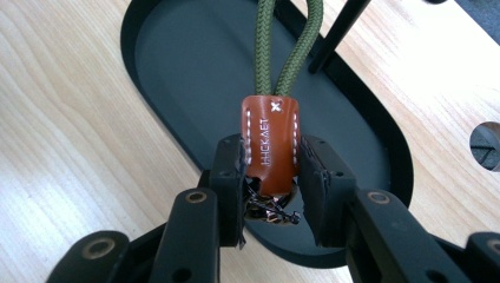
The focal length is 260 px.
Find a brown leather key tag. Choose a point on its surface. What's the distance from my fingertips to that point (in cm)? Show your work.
Where the fingertips would meet: pixel (269, 156), depth: about 11.2 cm
Brown leather key tag: pixel (269, 111), depth: about 10.0 cm
Forward = object depth - fingertip depth = 10.0 - 11.2 = -1.2 cm
Right of the fingertips: about -0.1 cm
Down from the fingertips: about -1.8 cm
Total distance = sqrt(forward^2 + right^2 + down^2) = sqrt((-1.2)^2 + (-0.1)^2 + (-1.8)^2) = 2.2 cm
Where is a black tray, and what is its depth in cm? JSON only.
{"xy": [188, 37], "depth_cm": 25.1}
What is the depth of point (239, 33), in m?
0.25
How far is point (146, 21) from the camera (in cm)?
25.0
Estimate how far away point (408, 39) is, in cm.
25.9
